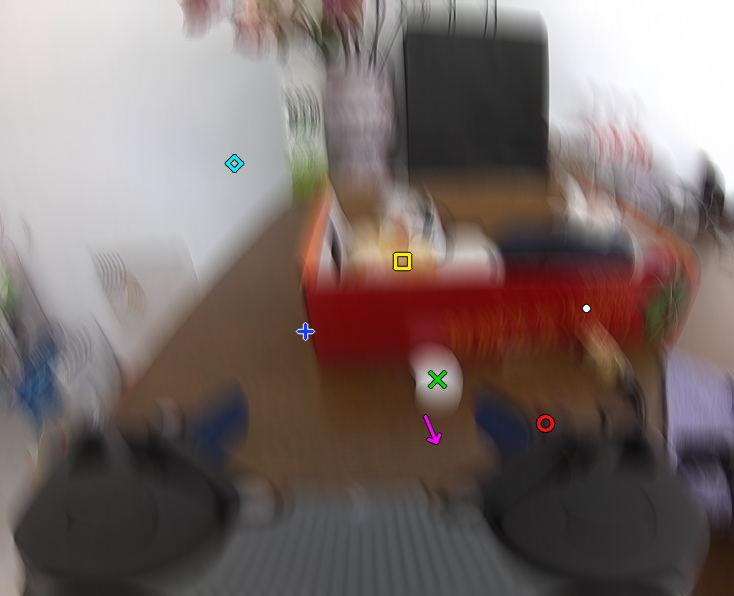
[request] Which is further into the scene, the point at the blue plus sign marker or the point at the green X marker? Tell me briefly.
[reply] The point at the blue plus sign marker.
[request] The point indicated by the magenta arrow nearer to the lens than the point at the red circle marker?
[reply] no
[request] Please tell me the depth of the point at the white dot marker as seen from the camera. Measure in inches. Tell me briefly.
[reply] Its depth is about 8.7 in.
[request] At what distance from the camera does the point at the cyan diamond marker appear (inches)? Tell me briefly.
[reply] It's 29.4 in away.
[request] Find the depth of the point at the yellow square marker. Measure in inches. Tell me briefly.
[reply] That's 9.9 in.
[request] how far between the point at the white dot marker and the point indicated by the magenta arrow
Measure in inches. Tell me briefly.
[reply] Looks like 5.6 in.
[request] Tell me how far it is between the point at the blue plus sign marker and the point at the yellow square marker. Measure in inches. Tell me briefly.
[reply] Around 3.9 in.
